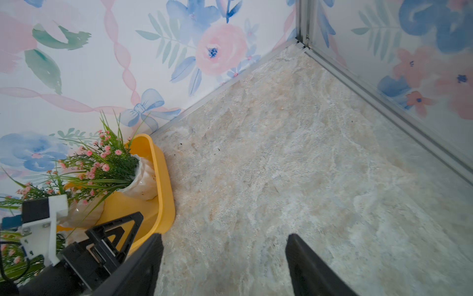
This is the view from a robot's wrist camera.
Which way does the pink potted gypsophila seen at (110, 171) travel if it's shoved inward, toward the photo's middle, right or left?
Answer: right
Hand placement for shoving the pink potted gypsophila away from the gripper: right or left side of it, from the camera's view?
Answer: right
